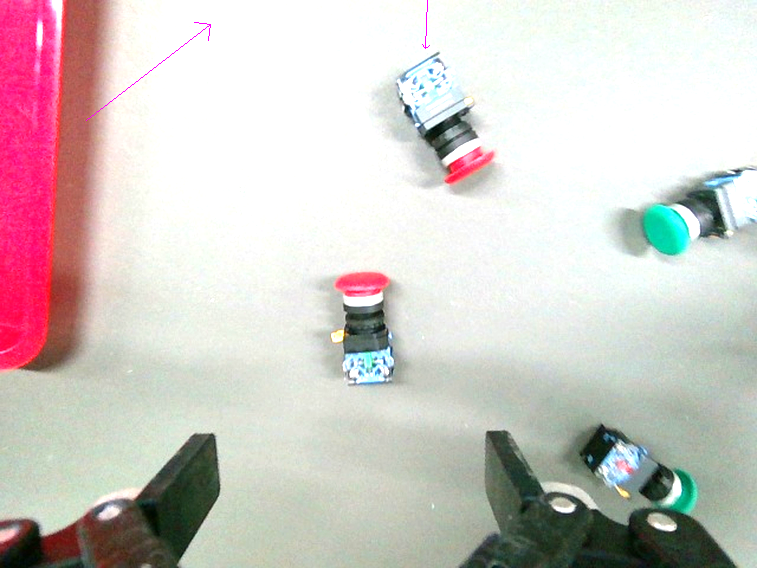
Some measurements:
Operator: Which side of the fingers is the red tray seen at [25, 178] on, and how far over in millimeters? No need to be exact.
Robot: Around 245 millimetres to the left.
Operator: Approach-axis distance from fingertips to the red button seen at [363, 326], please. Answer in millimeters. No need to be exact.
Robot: Estimated 161 millimetres.
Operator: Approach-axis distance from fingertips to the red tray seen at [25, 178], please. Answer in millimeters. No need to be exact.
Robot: The red tray seen at [25, 178]: 172 millimetres.
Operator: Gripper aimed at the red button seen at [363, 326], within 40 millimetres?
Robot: Yes
